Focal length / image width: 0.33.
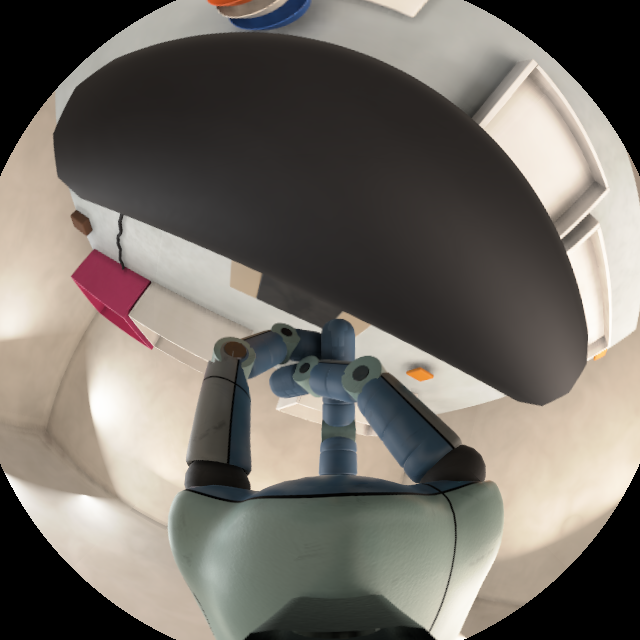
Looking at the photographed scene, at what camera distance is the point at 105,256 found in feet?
2.215

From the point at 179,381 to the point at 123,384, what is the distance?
68.6 centimetres

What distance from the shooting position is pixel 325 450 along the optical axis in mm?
92

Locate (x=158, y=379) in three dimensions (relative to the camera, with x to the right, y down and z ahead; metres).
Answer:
(-1.640, 0.604, 1.651)

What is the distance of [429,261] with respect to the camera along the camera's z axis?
0.022 meters

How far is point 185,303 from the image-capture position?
777 mm

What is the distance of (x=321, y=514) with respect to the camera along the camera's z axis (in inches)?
0.72

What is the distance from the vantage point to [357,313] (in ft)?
0.129

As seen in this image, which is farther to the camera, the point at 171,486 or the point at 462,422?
the point at 462,422

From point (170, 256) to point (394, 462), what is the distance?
297.6cm

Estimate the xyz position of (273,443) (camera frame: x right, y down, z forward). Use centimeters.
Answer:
(-46.7, 123.9, 183.9)

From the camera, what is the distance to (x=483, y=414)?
1.581 metres

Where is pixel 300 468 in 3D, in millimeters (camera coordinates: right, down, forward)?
(-201, 1529, 1800)

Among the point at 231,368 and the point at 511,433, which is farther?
the point at 511,433

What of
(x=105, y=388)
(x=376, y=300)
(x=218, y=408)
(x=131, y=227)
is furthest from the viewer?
(x=105, y=388)

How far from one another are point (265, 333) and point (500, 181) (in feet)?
0.327

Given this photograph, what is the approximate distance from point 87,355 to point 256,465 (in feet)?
7.475

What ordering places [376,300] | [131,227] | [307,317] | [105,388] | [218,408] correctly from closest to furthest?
[376,300] < [218,408] < [307,317] < [131,227] < [105,388]

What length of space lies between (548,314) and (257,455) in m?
2.255

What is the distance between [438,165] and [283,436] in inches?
89.67

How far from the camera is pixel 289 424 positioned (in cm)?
199.4

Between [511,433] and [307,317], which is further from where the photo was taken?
[511,433]

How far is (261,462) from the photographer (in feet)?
5.572
